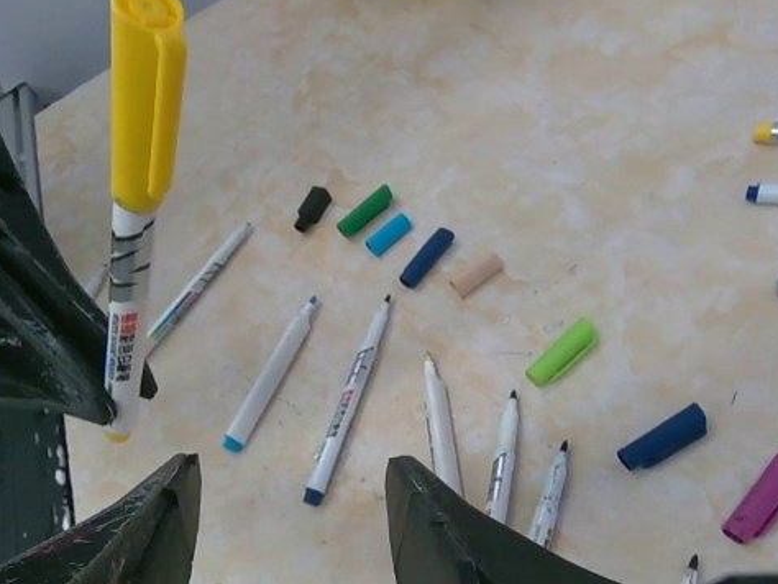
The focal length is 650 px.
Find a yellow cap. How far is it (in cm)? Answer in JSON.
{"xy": [150, 51], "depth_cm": 10.5}
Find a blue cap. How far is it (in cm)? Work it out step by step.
Pixel: (685, 425)
Opposite edges: (625, 466), (705, 415)
Apparent span = sqrt((705 - 625)**2 + (466 - 415)**2) = 95 px
Physical span ~ 4.2 cm
Depth = focal length * physical span / apparent span = 650 * 4.2 / 95 = 28.7 cm
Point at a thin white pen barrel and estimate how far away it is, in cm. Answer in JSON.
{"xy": [132, 228], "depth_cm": 13.7}
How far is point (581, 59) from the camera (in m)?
0.43
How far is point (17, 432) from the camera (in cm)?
46.0
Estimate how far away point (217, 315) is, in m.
0.44
